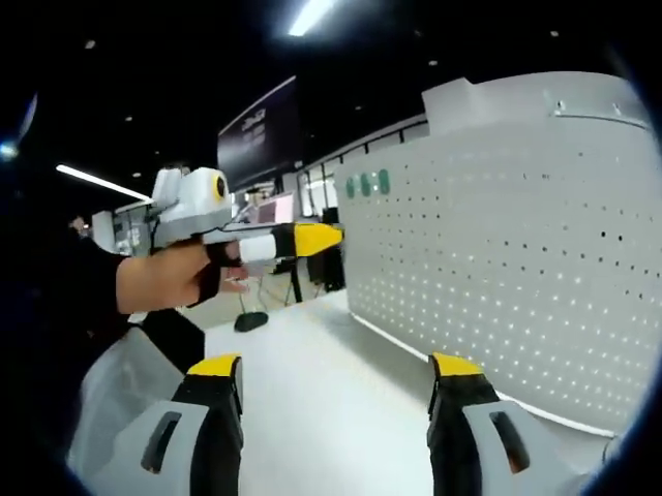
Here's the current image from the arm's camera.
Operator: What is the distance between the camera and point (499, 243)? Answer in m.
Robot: 0.205m.
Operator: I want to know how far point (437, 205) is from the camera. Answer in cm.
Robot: 27.5cm.
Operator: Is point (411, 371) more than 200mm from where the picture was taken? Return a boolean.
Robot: True
